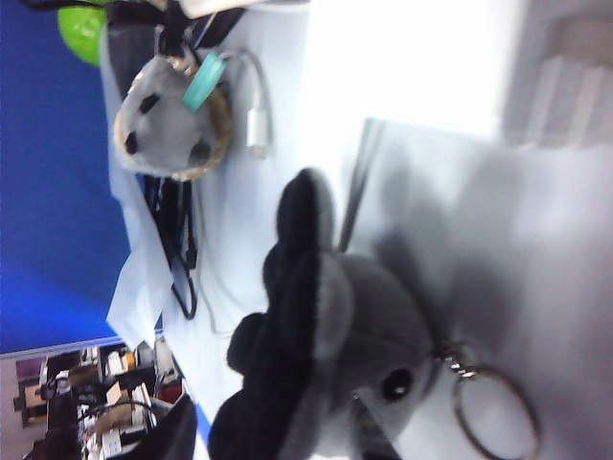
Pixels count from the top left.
Q1. camera to the spot at pixel (175, 174) distance pls
A1. Depth: 276 millimetres.

Q2. What's the camera depth reading for the spot at pixel (446, 349)?
A2. Maybe 126 millimetres.

Q3. How far away does the spot at pixel (334, 352) sit from the point where this was shot?
A3. 100 millimetres, roughly.

